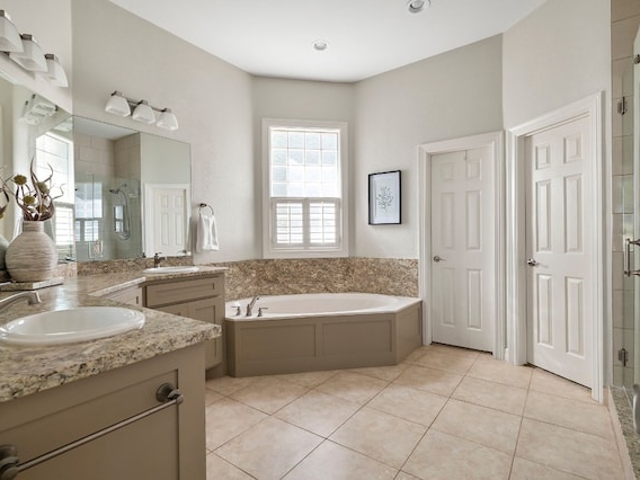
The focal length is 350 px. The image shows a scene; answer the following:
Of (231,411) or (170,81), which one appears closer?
(231,411)

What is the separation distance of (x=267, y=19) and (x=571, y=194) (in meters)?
2.77

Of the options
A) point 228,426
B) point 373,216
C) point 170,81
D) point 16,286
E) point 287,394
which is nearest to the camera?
point 16,286

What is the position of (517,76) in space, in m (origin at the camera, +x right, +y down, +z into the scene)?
(1.70, -1.41, 2.97)

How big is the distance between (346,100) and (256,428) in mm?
3398

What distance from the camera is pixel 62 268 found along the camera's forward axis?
7.38ft

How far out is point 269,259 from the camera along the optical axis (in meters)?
3.79

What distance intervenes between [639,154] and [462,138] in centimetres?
150

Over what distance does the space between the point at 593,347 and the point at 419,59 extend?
116 inches

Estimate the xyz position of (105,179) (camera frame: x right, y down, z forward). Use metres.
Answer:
(-1.65, -0.46, 2.66)

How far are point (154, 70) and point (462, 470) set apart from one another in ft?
11.7

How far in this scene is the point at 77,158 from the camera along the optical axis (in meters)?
2.49

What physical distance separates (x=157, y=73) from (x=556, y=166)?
3.39m

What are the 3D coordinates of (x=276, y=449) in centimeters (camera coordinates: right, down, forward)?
(-23, 113, 187)

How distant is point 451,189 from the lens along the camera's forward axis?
11.3ft

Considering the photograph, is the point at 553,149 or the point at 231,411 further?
the point at 553,149

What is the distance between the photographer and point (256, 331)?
2.86 m

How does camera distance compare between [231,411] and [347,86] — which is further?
[347,86]

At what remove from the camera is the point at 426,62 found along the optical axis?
3.52m

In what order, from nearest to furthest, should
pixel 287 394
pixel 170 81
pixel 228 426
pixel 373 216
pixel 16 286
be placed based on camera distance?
pixel 16 286, pixel 228 426, pixel 287 394, pixel 170 81, pixel 373 216

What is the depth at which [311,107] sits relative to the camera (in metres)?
3.89

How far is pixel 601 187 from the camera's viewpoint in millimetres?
2281

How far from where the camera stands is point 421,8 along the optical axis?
2.70 metres
